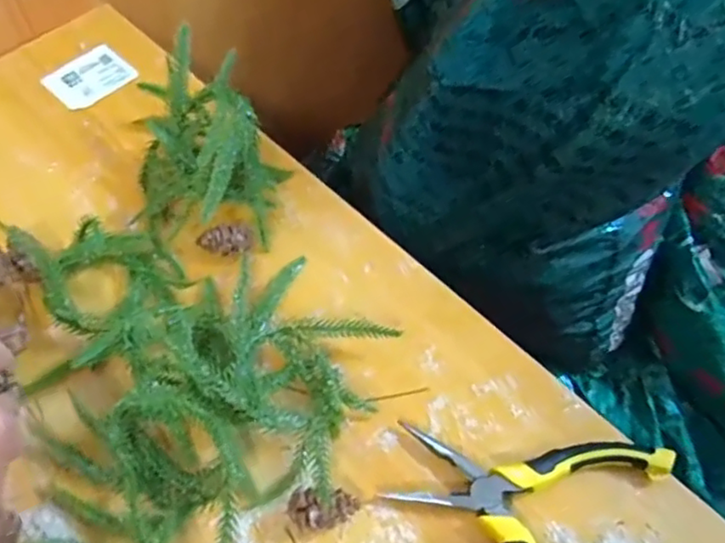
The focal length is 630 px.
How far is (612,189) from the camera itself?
513 millimetres

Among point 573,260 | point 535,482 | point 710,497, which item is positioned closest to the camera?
point 535,482

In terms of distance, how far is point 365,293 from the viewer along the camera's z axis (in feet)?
1.305

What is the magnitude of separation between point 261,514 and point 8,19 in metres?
0.419

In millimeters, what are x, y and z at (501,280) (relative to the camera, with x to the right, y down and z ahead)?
(130, 9, 594)

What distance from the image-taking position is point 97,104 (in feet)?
1.548

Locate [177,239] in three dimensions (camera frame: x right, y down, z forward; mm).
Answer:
(-122, -21, 409)

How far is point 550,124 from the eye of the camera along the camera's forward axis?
0.483m

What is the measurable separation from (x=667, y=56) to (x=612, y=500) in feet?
0.921

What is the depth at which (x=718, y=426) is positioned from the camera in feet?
2.228

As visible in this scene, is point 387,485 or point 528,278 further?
point 528,278

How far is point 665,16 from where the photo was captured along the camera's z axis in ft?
1.342

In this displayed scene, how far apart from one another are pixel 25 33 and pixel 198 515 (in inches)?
15.89

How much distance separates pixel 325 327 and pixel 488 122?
0.249 metres

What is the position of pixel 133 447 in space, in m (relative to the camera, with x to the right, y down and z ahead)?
(-0.121, 0.093, 0.330)

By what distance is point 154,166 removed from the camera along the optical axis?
1.383 ft

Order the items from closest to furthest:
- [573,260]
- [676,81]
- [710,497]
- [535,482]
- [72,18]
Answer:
[535,482] < [676,81] < [72,18] < [573,260] < [710,497]

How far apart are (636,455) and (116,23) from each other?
1.634ft

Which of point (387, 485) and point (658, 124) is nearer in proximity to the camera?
point (387, 485)

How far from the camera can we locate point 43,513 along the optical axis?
0.323 metres

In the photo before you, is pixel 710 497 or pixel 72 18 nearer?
pixel 72 18

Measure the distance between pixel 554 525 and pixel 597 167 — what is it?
277 mm

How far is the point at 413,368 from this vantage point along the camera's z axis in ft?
1.240
